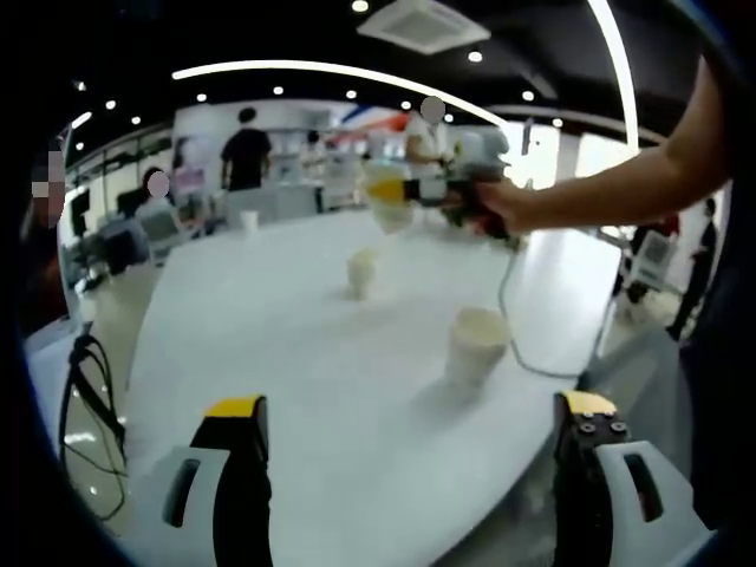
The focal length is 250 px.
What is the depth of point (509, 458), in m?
0.23
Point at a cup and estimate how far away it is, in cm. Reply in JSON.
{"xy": [478, 336], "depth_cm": 26.8}
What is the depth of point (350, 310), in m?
0.49
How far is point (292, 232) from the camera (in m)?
0.96
